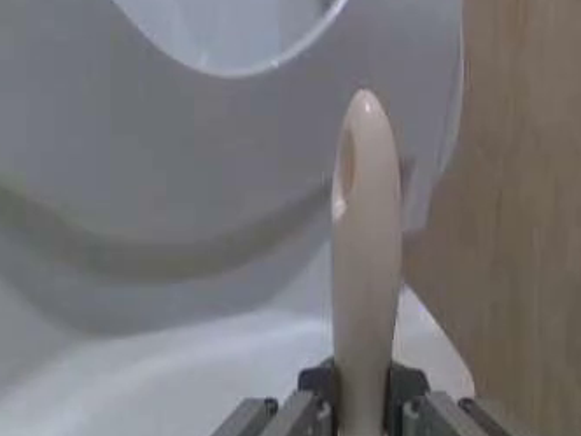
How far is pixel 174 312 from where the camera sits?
0.33 metres

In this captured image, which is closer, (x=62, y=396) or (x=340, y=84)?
(x=62, y=396)

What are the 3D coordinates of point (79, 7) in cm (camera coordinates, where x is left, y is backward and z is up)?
(8.7, -24.3, 6.6)

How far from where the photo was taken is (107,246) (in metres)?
0.30

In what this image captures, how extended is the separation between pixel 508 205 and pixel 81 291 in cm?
56.7

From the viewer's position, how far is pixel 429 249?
815 millimetres

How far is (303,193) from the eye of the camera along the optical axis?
35.2cm

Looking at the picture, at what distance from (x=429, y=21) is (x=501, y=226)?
16.24 inches

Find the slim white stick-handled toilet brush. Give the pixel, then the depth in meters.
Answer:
(363, 261), 0.170 meters

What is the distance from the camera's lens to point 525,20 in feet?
2.26

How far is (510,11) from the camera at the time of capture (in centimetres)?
70.4

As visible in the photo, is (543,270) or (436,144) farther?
(543,270)

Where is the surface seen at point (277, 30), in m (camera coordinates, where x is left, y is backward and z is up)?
(0.009, -0.383, 0.095)

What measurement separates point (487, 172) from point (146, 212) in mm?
554

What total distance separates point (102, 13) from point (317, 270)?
18.6cm

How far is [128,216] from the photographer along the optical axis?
0.29 m

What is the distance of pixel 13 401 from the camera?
265 mm

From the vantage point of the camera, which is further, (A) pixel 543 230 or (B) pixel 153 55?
(A) pixel 543 230
